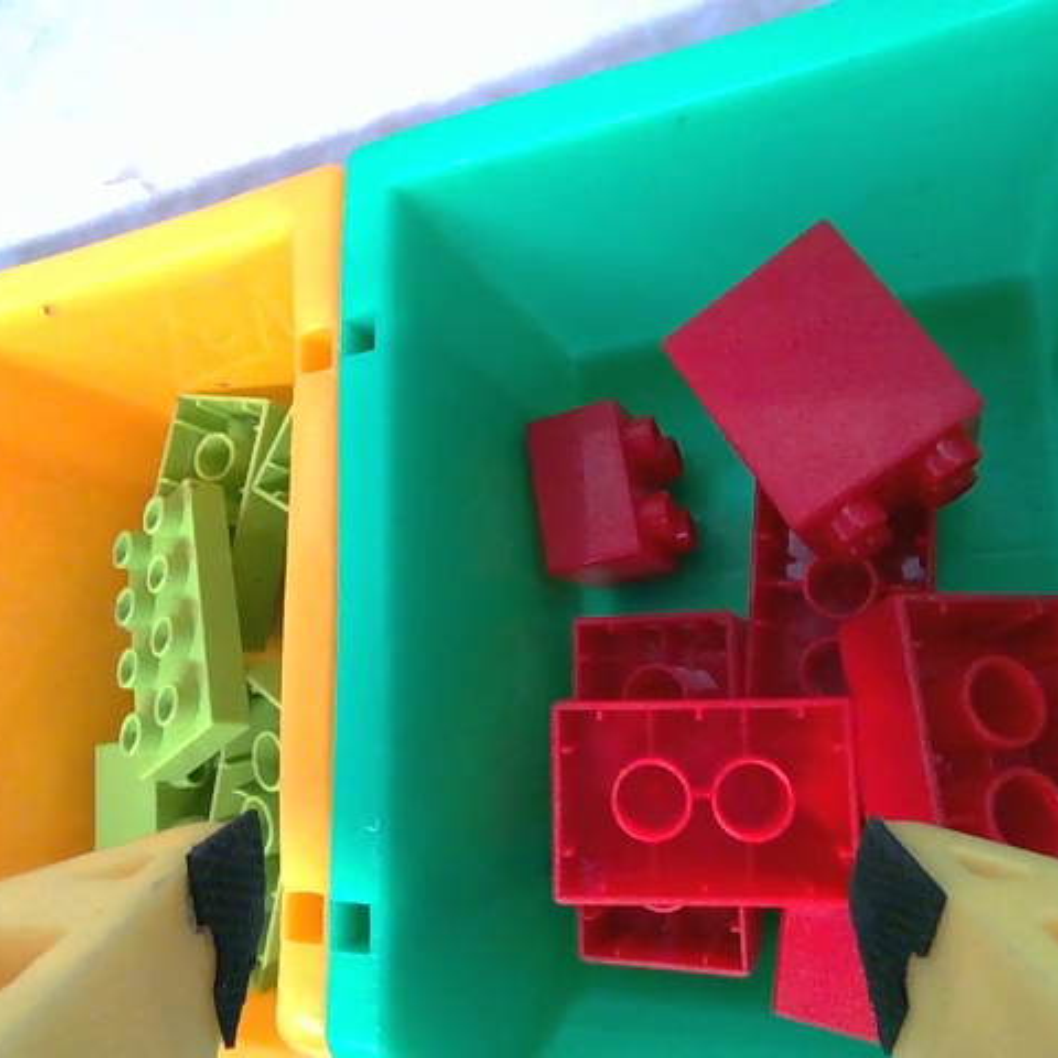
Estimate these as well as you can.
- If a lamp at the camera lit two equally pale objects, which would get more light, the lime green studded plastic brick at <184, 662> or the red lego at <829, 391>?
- The red lego.
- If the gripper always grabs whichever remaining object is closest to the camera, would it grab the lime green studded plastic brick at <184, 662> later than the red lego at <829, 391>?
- Yes.
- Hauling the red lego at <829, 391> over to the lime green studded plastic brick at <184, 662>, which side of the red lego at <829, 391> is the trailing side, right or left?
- Right.
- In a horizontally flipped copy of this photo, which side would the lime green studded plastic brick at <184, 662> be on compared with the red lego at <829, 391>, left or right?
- Right.
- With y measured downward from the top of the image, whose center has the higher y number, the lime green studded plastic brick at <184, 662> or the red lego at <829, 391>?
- The lime green studded plastic brick.
